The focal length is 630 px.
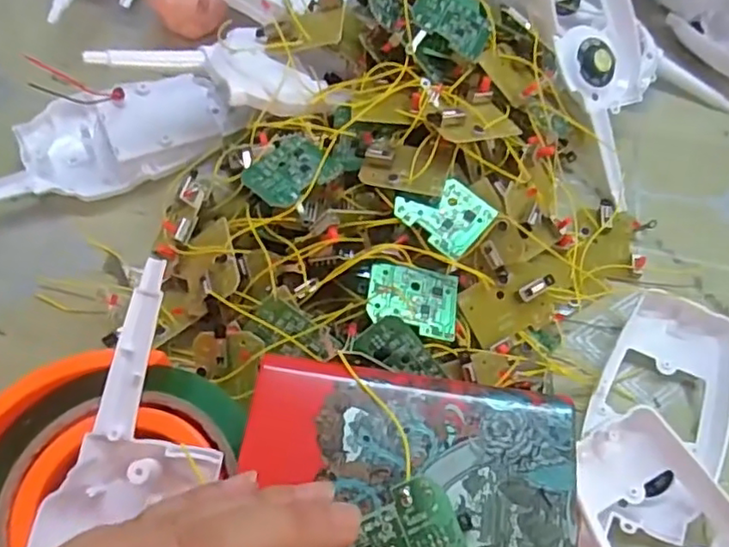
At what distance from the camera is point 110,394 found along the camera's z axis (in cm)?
20.8

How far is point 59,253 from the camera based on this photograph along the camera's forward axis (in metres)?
0.333

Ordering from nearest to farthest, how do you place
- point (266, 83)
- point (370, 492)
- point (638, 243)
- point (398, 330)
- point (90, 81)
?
point (370, 492)
point (398, 330)
point (266, 83)
point (638, 243)
point (90, 81)

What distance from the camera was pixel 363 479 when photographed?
197 millimetres

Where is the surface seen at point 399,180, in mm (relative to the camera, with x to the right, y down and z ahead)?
(17, -45, 300)

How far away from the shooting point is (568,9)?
0.410 m

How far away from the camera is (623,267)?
33.6 cm

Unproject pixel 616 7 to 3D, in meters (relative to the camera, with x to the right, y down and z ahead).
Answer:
(0.151, -0.159, 0.368)

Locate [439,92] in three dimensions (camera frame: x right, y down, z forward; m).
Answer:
(0.038, -0.091, 0.314)

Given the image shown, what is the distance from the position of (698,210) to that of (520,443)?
0.234m

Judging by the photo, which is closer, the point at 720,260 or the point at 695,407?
the point at 695,407

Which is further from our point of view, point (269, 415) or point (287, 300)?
point (287, 300)

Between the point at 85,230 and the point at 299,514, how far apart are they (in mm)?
237

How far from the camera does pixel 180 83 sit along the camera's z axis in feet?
1.193

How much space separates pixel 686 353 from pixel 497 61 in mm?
179

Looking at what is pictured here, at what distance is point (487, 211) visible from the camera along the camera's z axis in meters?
0.298

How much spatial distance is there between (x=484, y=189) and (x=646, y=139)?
147 millimetres

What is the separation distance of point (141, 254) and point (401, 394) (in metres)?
0.186

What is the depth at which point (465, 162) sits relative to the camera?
31.4cm

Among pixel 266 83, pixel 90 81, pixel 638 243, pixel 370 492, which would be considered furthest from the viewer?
pixel 90 81

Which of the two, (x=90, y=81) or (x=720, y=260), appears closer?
(x=720, y=260)

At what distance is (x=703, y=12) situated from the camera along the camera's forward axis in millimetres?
398

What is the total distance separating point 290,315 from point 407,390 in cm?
9.4
